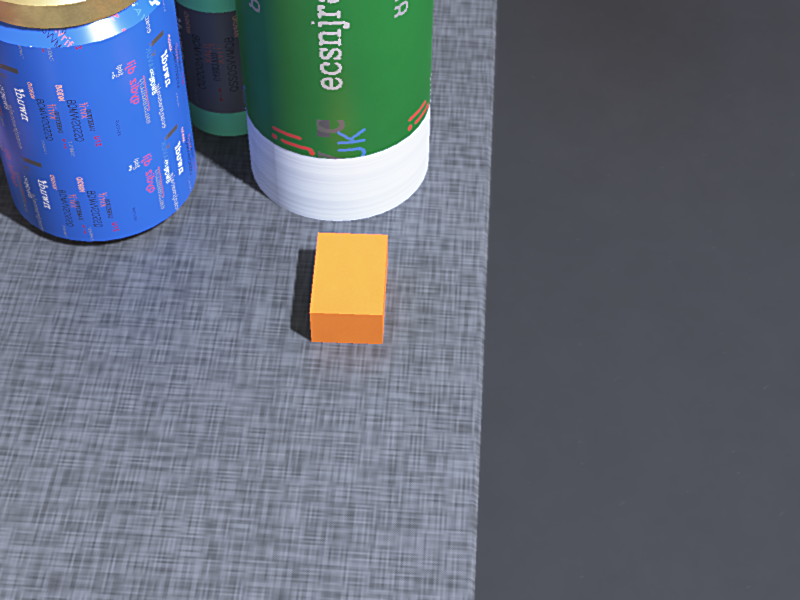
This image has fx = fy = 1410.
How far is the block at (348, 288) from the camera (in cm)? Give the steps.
True size ~ 3.2 cm
Edge pixels: (312, 286), (385, 290)
Apparent size = sqrt((385 - 312)**2 + (290 - 286)**2) = 73 px
Depth = focal length * true size / apparent size = 1410 * 3.2 / 73 = 61.8 cm
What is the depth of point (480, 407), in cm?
60.2
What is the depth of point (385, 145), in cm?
64.5
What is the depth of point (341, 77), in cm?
60.7
